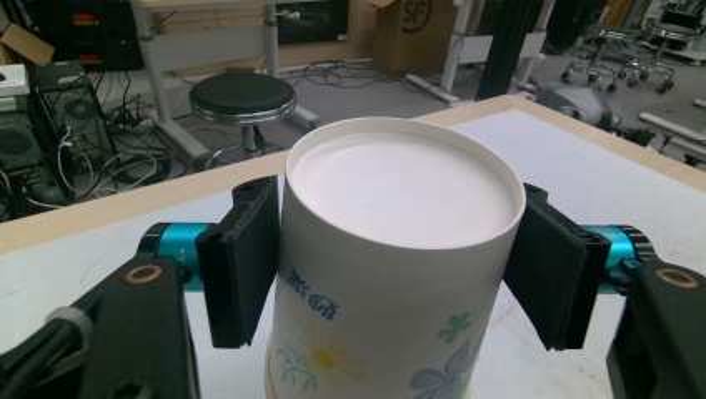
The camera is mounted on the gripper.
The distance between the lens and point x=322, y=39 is 256.7 cm.
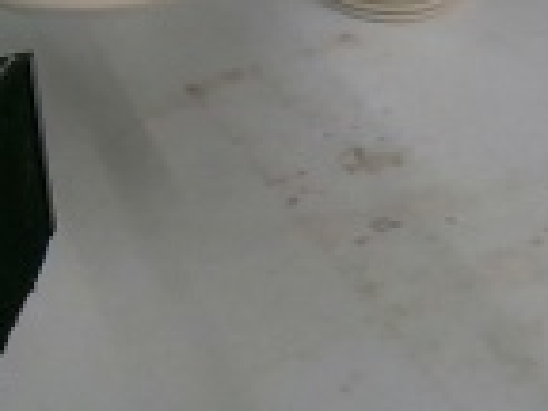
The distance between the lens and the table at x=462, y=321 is 23.0 cm.
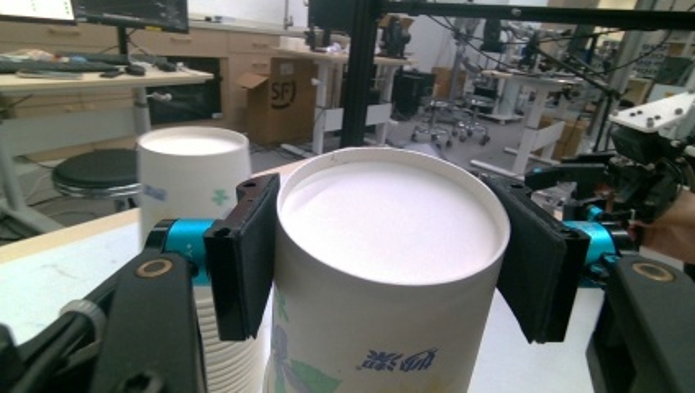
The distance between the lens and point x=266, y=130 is 260.6 cm.
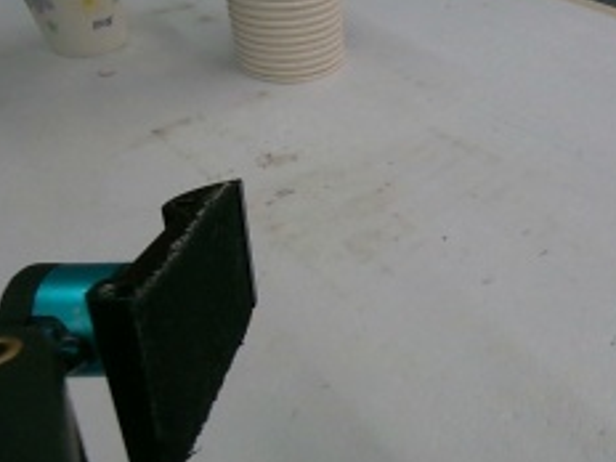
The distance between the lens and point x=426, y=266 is 23.8 cm.
